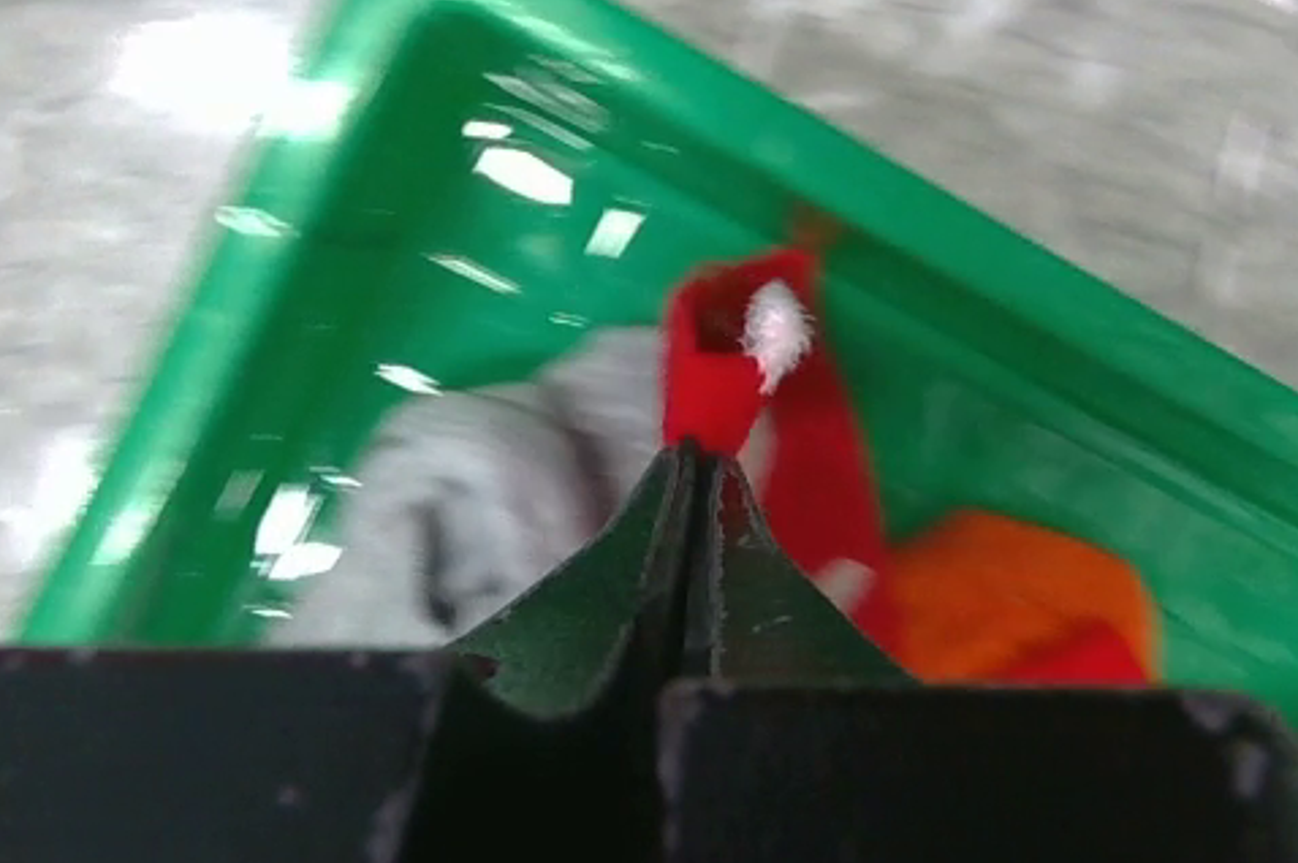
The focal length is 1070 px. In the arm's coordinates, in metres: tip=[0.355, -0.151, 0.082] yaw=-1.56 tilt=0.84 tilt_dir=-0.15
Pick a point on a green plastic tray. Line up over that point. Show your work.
Green plastic tray: at (492, 164)
Where the gripper would land: (664, 424)
Gap right in the picture ≈ -0.033 m
Gap up in the picture ≈ 0.050 m
Picture right, in the arm's axes = (cos(yaw), sin(yaw)) = (cos(-1.56), sin(-1.56)) = (0.011, -1.000)
Picture up, in the arm's axes = (-sin(yaw), cos(yaw)) = (1.000, 0.011)
Move = gap right * picture right + gap up * picture up = -0.033 * (0.011, -1.000) + 0.050 * (1.000, 0.011) = (0.050, 0.034) m
New position = tip + move = (0.355, -0.151) + (0.050, 0.034) = (0.405, -0.117) m
Length of the move = sqrt(0.050^2 + 0.034^2) = 0.060 m
Already lined up (within 0.02 m)? 0.060 >= 0.02, so no
